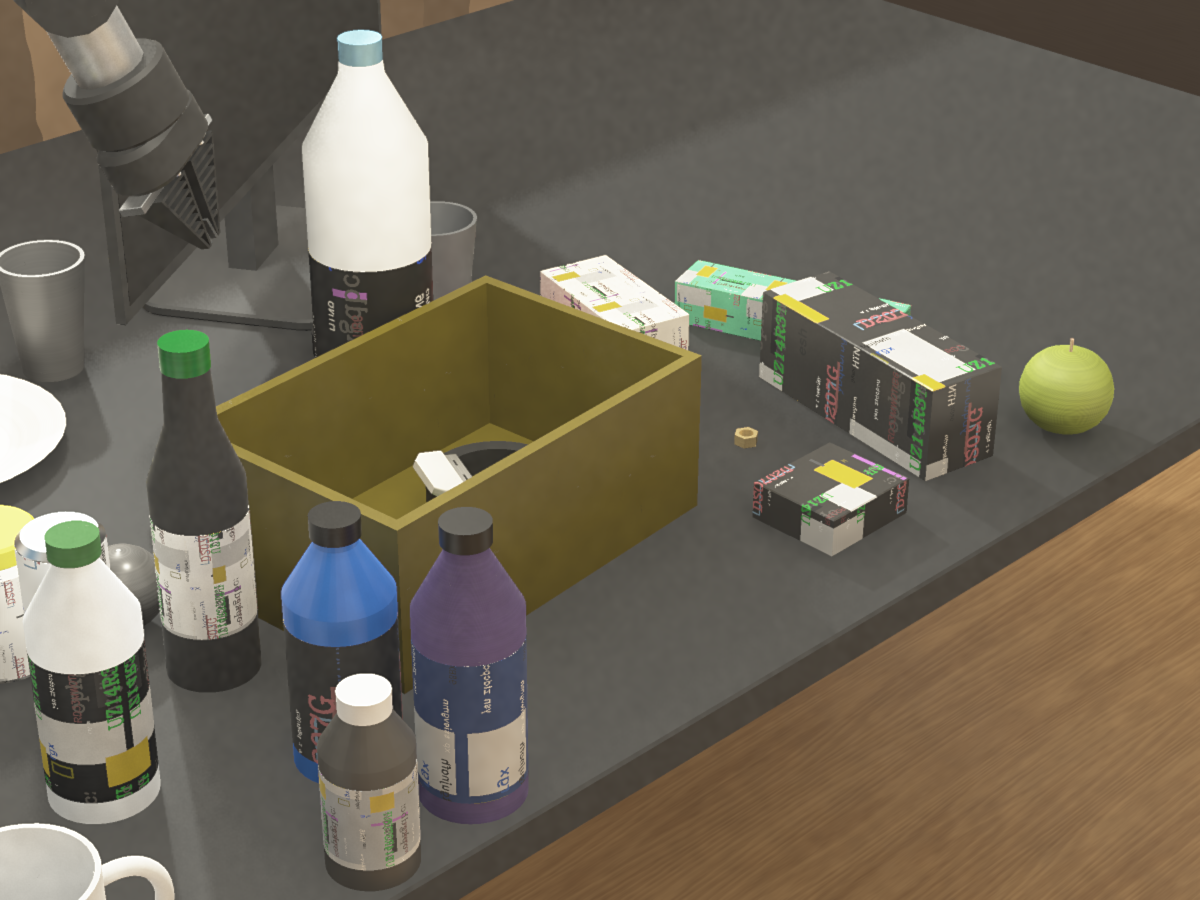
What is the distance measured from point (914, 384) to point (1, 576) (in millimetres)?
651

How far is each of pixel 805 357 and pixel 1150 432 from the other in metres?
0.266

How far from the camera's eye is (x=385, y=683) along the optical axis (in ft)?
4.091

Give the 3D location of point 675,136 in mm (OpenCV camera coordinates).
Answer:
(74, -307, 2251)

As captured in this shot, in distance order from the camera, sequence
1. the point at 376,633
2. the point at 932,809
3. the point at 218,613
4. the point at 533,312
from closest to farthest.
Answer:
the point at 376,633
the point at 218,613
the point at 533,312
the point at 932,809

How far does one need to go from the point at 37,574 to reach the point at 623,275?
0.615m

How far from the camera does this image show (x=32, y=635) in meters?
1.274

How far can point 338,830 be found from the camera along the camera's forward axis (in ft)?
4.137

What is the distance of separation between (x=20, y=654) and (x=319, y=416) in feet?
0.888

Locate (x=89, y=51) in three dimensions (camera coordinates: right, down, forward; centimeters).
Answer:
(-31.7, -24.7, 142.8)

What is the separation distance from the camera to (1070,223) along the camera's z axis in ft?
6.799

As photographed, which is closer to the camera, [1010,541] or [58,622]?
[58,622]

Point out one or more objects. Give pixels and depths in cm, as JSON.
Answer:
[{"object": "plug", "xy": [440, 471], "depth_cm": 159.8}, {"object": "bottle", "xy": [336, 625], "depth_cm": 130.0}]

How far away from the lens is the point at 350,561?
1.303 m

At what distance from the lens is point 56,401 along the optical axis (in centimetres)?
173.3

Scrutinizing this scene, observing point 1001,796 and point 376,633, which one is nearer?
point 376,633

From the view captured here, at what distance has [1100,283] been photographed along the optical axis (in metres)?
1.963

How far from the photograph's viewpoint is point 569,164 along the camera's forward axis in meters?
2.188
